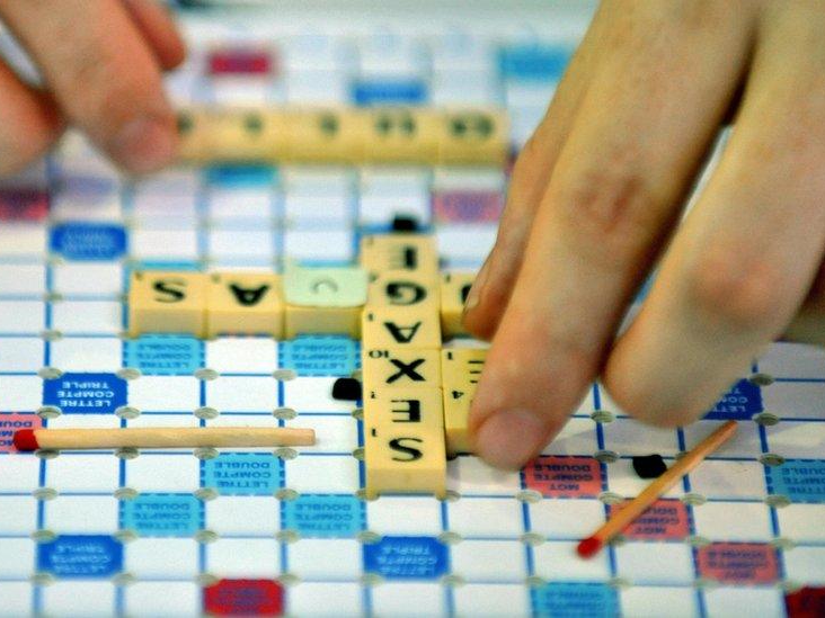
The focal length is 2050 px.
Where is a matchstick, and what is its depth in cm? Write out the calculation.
Pixel: (159, 438)
Opposite edges: (12, 438), (312, 436)
Size in pixels = √((312 − 12)² + (438 − 436)²) = 300 px
Physical size ≈ 4.8 cm
Distance from the camera = focal length × physical size ÷ size in pixels = 2050 × 4.8 ÷ 300 = 32.8 cm
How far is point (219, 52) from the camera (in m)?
0.41
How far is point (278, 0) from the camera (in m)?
0.43
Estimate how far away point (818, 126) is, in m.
0.30
